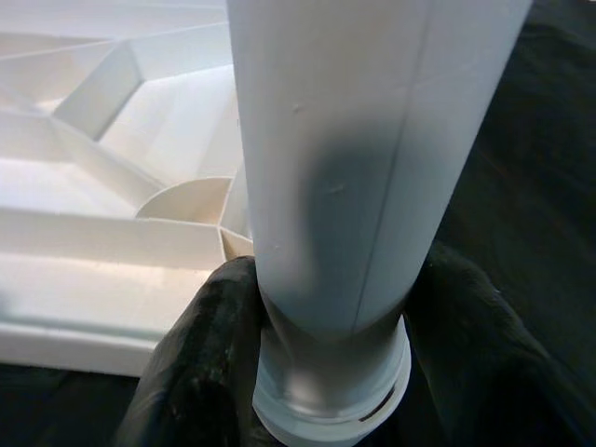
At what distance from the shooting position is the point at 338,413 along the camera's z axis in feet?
0.301

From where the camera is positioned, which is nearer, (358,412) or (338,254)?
(338,254)

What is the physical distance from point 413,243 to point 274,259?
0.075 feet

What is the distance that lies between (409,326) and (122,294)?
11.2 centimetres

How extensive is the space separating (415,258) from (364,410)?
0.166ft

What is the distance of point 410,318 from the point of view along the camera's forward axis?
0.083 meters

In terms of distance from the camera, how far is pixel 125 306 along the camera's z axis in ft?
0.467

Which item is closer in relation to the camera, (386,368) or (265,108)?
(265,108)

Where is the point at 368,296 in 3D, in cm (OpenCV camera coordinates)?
(1.2, 1.3, 6.4)

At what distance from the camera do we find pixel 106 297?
0.477ft

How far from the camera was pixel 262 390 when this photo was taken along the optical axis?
92 mm

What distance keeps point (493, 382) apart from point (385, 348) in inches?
1.09

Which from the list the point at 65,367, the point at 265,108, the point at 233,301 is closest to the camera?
the point at 265,108

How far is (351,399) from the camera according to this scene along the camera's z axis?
3.59 inches

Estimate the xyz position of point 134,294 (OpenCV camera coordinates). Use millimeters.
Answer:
(-65, 30, 148)

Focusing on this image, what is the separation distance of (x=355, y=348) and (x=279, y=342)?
0.052 feet

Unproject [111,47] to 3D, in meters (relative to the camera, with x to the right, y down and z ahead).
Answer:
(-0.114, -0.105, 0.227)

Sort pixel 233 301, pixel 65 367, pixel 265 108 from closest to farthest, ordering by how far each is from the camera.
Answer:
pixel 265 108
pixel 233 301
pixel 65 367

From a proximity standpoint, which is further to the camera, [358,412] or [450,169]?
[358,412]

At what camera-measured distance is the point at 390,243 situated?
0.190 ft

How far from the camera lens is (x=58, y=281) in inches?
5.89

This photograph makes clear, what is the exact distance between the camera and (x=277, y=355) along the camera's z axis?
0.084 meters

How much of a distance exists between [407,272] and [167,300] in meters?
0.109
